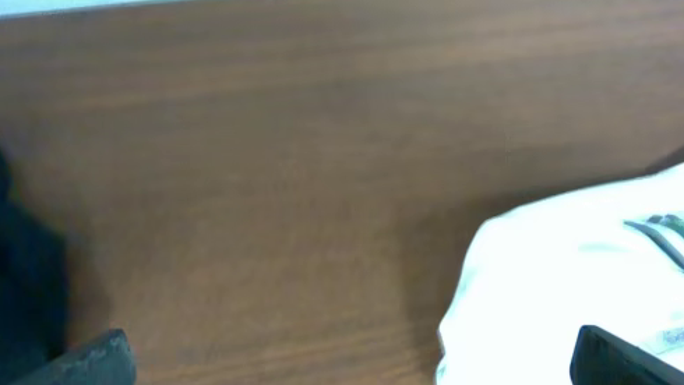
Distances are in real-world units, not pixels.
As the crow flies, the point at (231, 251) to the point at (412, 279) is 14.0 cm.
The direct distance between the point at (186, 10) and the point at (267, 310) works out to 35.4 cm.
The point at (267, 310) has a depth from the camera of 32.6 cm.
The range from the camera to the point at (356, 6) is 49.6 cm.
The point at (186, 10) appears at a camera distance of 50.1 cm.
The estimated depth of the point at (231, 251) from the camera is 35.1 cm.
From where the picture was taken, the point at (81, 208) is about 37.5 cm away.
